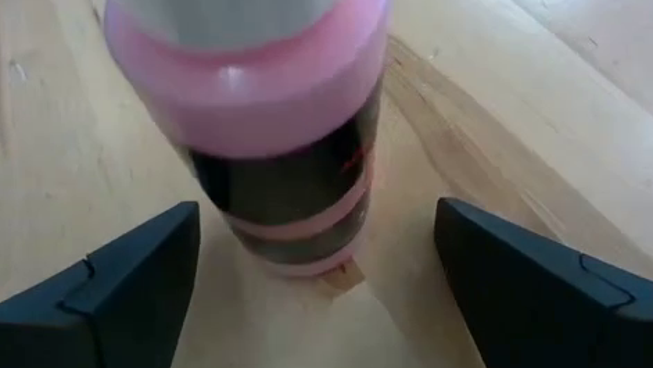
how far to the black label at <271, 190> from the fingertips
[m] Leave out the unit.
0.05
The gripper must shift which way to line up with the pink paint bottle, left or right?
left
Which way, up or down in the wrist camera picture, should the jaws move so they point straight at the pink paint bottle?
up
